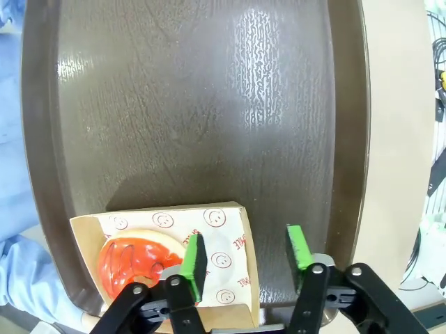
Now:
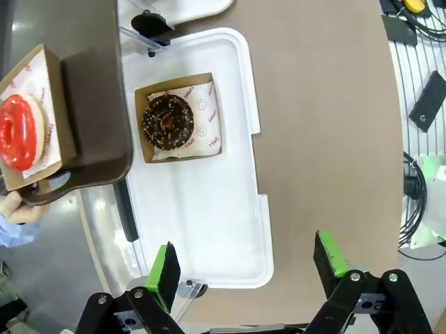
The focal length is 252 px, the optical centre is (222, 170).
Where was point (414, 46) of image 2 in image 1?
[438, 124]
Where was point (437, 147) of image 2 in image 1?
[435, 208]
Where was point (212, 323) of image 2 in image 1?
out of view
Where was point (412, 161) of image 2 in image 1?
hidden
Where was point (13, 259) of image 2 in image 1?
out of view
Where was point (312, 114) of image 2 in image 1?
[364, 206]
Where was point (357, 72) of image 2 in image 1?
[405, 172]
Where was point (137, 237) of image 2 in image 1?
out of view
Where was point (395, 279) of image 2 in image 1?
on the gripper
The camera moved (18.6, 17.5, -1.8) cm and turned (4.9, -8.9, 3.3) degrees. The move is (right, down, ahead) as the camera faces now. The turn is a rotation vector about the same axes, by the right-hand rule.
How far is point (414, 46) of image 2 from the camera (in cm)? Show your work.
Same point in image 1: (438, 124)
Lens distortion: too large to triangulate
Depth by eye ≈ 42.2 cm
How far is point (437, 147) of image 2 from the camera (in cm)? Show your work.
Same point in image 1: (435, 208)
Lens distortion: too large to triangulate
Depth by eye ≈ 45.4 cm
